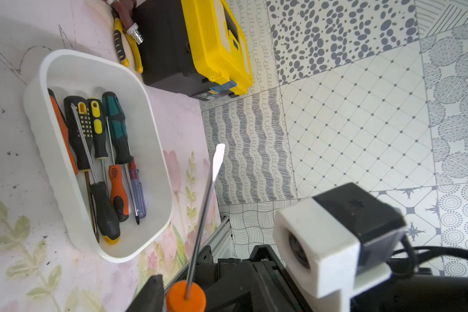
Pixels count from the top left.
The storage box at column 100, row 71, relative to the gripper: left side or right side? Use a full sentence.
With respect to the fingers, the storage box at column 100, row 71 is located on the left.

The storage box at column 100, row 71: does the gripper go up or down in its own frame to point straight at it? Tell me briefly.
It's up in the gripper's frame.

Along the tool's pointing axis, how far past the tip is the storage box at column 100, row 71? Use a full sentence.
Counting only the direction the gripper points, the storage box at column 100, row 71 is ahead of the jaw tips by 9.7in.

